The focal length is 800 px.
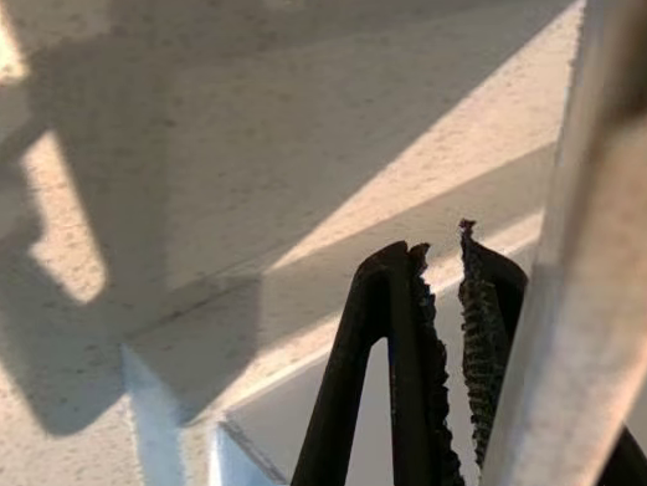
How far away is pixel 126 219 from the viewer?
29.0 cm

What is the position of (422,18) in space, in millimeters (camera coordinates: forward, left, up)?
(335, -41, 91)

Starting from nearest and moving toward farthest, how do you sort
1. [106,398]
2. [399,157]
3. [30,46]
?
[30,46] < [106,398] < [399,157]

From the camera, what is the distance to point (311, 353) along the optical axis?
32.6 cm

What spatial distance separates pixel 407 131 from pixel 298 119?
2.66 inches

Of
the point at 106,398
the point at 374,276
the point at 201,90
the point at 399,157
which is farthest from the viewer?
the point at 399,157

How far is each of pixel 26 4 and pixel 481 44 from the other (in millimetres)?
207

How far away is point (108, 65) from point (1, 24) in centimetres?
3.5

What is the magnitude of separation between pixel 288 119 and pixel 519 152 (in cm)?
17.1

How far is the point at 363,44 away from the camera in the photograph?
1.049ft

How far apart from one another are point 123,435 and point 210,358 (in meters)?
0.065

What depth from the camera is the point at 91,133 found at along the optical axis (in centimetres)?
26.3

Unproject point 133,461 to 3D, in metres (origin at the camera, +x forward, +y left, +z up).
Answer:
(0.360, 0.085, -0.099)

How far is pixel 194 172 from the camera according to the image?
11.76 inches

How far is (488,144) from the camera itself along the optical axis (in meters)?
0.413

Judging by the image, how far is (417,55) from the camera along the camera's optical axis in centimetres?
34.4

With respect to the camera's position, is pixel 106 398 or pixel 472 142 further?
pixel 472 142

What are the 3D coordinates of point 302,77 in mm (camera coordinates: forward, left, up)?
(309, 7, 61)

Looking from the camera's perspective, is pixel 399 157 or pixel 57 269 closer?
pixel 57 269

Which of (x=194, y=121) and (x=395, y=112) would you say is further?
(x=395, y=112)

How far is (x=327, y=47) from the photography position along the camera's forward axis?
309 mm

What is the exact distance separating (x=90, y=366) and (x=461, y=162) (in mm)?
204

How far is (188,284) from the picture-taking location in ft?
1.072
